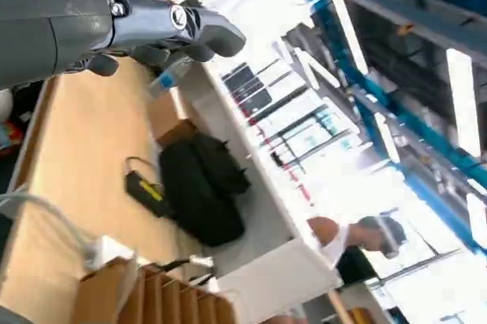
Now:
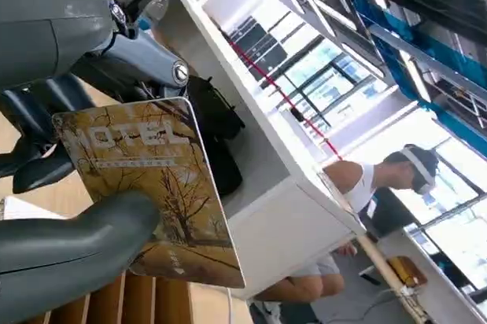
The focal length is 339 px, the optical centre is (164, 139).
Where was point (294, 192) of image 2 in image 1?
[297, 254]
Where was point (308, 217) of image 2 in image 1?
[302, 270]
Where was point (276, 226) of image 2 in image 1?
[278, 274]
